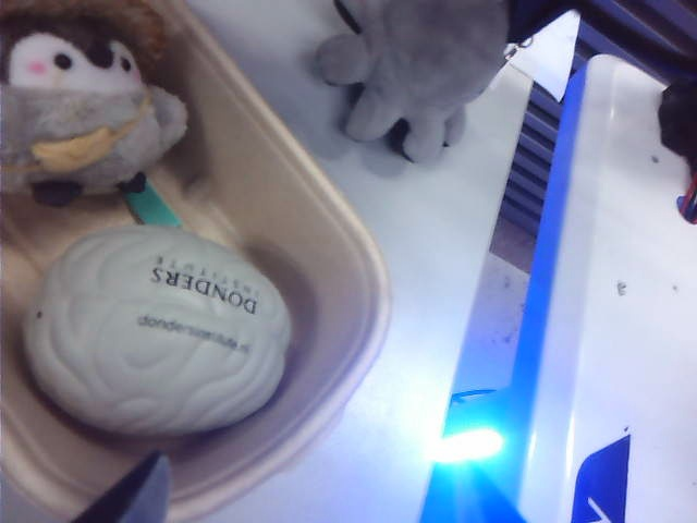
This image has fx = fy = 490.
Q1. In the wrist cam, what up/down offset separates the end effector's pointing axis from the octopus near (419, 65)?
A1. Up: 2.0 inches

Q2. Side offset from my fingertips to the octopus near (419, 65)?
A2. Right: 1.3 inches

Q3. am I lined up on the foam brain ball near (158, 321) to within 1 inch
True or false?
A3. False

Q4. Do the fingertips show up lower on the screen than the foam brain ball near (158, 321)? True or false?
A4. True

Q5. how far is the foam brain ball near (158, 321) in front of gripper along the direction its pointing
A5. Approx. 1.6 inches

